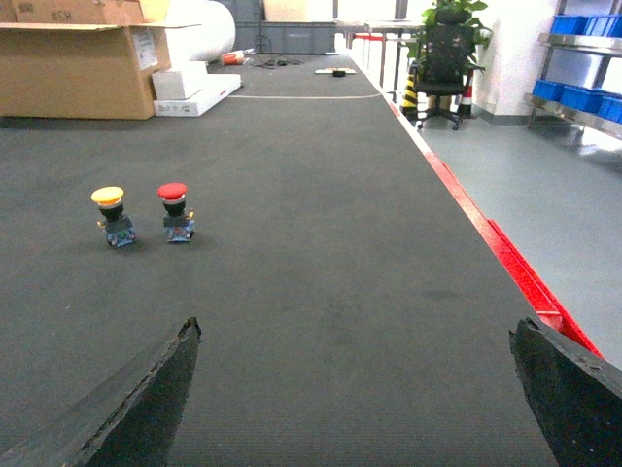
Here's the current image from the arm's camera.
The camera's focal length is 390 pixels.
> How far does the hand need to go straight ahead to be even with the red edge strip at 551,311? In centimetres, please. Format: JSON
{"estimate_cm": 27.1}
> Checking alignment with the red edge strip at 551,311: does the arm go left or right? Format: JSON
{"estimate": "right"}
